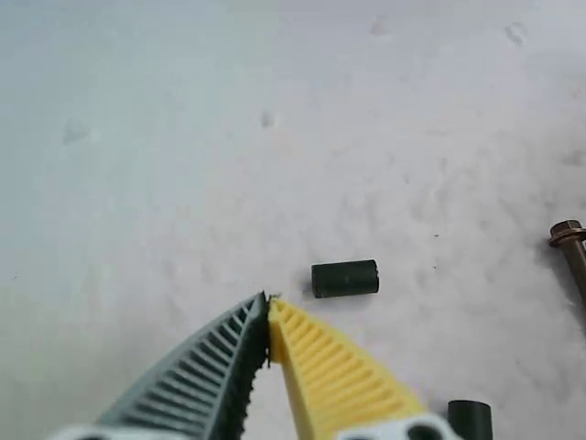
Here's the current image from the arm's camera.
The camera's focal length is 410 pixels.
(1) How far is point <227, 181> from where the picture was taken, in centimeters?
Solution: 27 centimeters
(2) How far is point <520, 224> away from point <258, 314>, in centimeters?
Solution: 18 centimeters
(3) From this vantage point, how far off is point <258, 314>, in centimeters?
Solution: 12 centimeters
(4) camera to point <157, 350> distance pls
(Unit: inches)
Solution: 8 inches
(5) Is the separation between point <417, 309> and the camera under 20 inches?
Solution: yes
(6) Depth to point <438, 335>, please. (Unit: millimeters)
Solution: 207 millimeters
